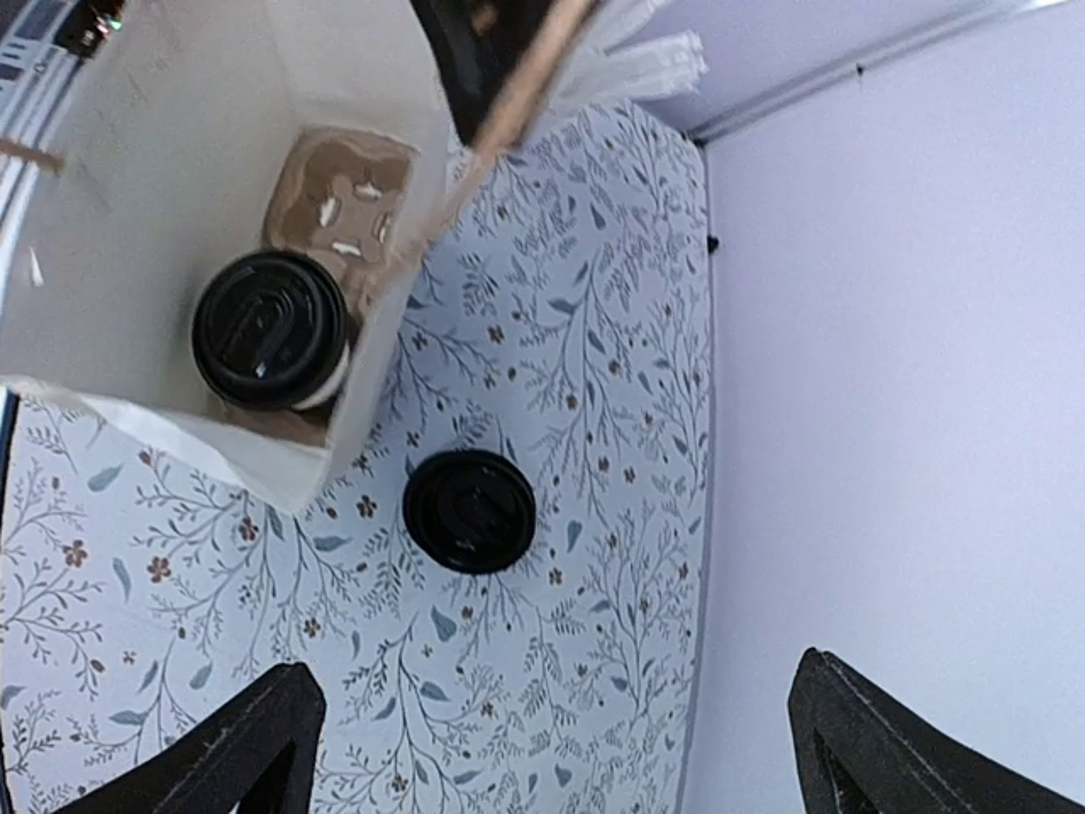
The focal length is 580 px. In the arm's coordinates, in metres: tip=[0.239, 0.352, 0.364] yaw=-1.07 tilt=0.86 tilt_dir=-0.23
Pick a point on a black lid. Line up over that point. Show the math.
Black lid: at (468, 501)
Spot straight below the gripper: (247, 545)
Offset right in the image: about 0.147 m
Offset up in the image: about 0.035 m
Image right, in the arm's axes = (cos(yaw), sin(yaw)) = (cos(-1.07), sin(-1.07)) = (0.480, -0.877)
Image up, in the arm's axes = (-sin(yaw), cos(yaw)) = (0.877, 0.480)
Move = offset right * image right + offset up * image up = 0.147 * (0.480, -0.877) + 0.035 * (0.877, 0.480) = (0.101, -0.112) m
New position = tip + move = (0.239, 0.352) + (0.101, -0.112) = (0.340, 0.240) m
Length of the move = sqrt(0.101^2 + (-0.112)^2) = 0.151 m
Lined up already (within 0.02 m)? 0.151 >= 0.02, so no
